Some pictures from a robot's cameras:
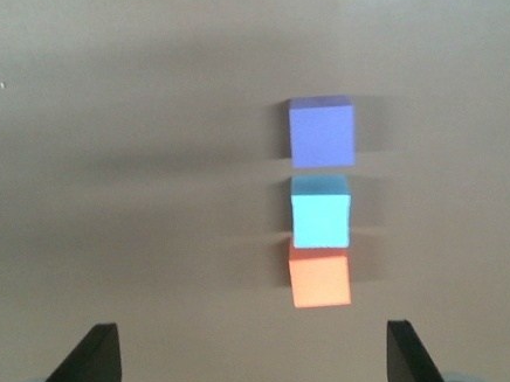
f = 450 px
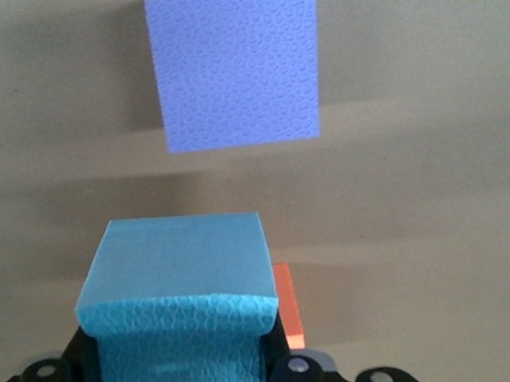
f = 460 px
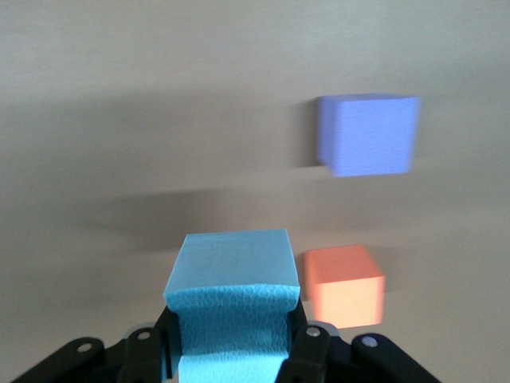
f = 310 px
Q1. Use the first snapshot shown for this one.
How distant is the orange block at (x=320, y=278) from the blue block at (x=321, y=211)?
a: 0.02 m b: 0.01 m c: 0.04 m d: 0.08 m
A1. d

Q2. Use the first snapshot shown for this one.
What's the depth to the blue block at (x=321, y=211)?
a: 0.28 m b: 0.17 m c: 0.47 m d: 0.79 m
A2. c

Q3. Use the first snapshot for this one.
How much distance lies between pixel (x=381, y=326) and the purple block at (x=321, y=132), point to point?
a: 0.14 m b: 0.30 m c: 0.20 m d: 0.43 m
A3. b

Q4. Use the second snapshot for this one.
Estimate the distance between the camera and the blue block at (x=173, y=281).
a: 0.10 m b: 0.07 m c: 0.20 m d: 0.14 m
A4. d

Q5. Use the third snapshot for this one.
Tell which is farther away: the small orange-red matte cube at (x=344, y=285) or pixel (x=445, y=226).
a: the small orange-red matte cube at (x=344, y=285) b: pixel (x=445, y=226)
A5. b

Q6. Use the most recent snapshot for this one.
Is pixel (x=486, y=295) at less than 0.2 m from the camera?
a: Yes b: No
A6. b

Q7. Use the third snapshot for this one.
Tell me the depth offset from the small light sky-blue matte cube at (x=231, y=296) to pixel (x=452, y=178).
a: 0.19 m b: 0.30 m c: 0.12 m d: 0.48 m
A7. a

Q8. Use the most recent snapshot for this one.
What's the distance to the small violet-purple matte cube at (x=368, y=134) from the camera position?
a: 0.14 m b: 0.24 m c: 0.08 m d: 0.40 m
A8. b

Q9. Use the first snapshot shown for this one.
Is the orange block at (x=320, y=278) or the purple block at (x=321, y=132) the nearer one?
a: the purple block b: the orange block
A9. a

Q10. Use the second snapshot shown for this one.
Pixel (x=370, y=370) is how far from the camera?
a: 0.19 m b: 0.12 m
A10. b

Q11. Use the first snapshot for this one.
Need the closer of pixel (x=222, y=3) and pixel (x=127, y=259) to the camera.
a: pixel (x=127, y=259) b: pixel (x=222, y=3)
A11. b

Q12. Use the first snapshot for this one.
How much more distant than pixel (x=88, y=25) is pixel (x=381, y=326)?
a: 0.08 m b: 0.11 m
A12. b

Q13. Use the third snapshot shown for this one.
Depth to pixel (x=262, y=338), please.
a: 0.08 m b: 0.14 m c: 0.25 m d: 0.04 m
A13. b

